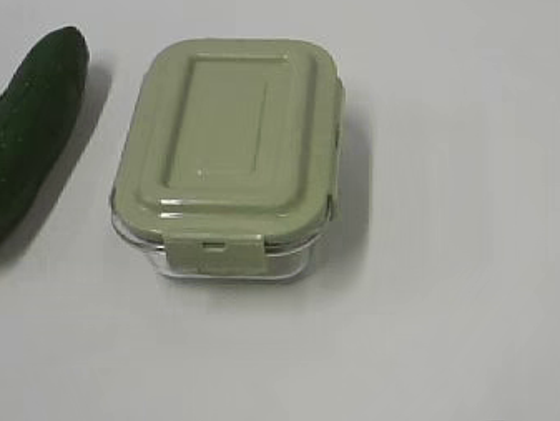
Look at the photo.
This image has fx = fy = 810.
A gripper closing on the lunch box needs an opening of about 10.6 cm.
